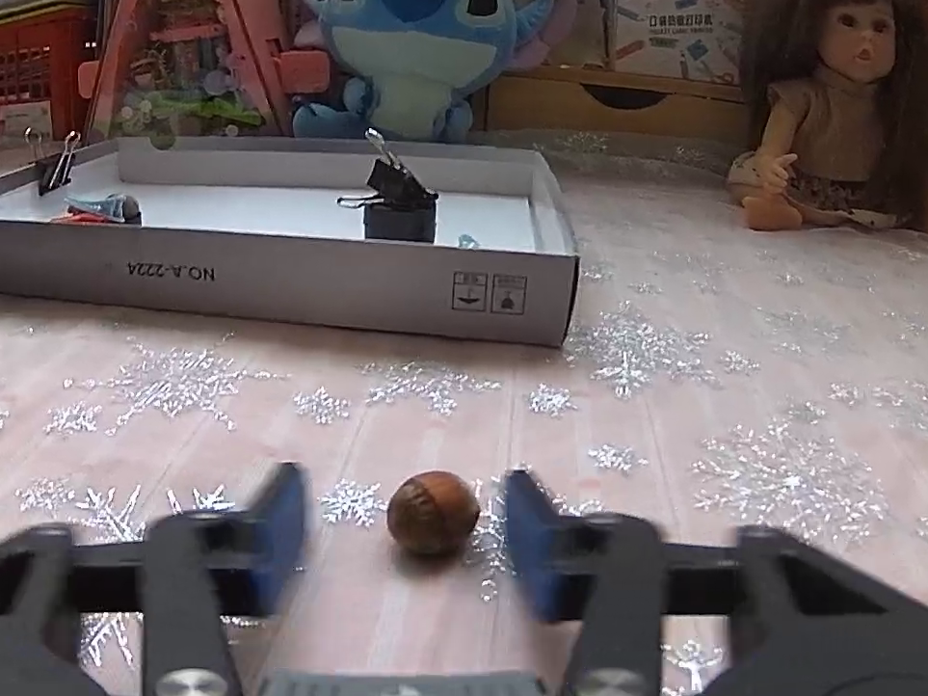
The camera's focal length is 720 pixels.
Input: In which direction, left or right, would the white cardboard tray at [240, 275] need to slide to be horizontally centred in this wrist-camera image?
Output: right
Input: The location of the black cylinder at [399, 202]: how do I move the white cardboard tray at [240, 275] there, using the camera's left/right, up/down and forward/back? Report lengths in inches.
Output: 2.3 right, 1.4 up and 2.2 forward
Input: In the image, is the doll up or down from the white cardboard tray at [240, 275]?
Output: up
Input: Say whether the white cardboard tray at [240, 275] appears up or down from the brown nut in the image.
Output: up
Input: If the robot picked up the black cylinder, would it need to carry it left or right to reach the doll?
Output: right
